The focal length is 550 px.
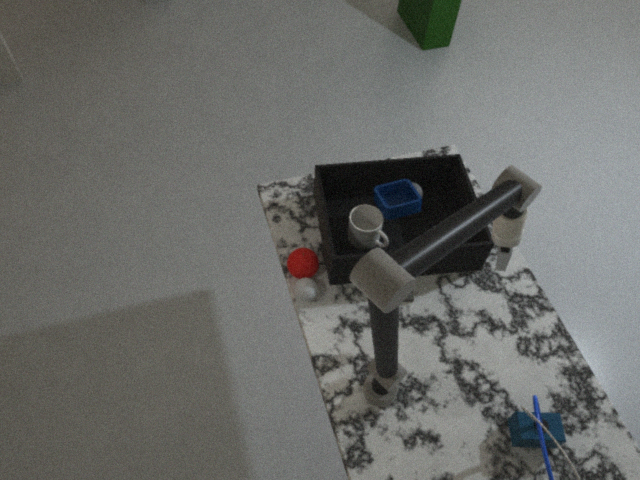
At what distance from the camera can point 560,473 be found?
1154mm

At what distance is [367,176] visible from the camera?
1515 millimetres

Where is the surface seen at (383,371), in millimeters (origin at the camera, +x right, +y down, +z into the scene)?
(122, 253, 1060)

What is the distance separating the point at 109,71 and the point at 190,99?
19.35 inches

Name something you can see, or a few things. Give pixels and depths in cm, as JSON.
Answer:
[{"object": "tray", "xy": [397, 199], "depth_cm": 145.6}]

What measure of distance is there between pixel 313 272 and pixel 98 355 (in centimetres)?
107.5

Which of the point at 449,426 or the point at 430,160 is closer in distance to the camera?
the point at 449,426

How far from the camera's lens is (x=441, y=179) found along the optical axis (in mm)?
1572

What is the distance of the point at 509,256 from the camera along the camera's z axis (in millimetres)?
1098

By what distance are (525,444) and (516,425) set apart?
0.147ft

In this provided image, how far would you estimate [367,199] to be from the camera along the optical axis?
1.55m

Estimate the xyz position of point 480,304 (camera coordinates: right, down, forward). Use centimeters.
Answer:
(40.1, 16.1, 137.8)

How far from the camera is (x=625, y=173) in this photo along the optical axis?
8.637ft

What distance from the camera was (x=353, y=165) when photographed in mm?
1470

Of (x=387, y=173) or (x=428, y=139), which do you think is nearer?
(x=387, y=173)

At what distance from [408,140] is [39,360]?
1855mm

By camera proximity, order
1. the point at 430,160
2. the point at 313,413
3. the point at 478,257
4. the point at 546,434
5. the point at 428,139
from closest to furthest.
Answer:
the point at 546,434 → the point at 478,257 → the point at 430,160 → the point at 313,413 → the point at 428,139

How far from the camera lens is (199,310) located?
212.7cm
